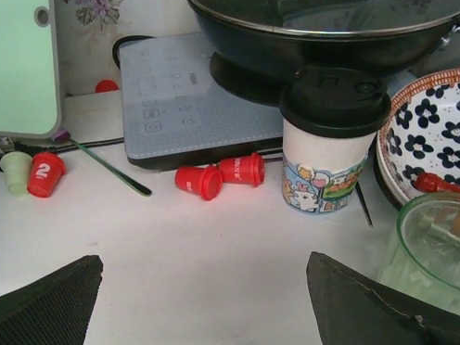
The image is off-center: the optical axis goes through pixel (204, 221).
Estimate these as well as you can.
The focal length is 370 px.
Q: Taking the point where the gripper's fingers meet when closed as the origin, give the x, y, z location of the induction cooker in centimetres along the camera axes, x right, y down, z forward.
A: (-0.8, -14.7, 26.5)
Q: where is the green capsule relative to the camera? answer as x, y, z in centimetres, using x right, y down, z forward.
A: (-20.6, -5.5, 39.6)
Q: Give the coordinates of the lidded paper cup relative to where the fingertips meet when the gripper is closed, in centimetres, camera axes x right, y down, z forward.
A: (10.8, -7.8, 14.0)
